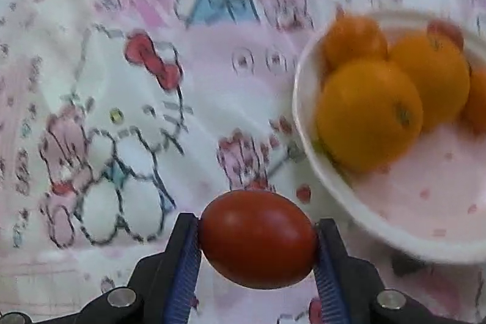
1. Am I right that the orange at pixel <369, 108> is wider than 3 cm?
yes
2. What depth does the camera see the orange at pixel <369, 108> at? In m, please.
0.188 m.
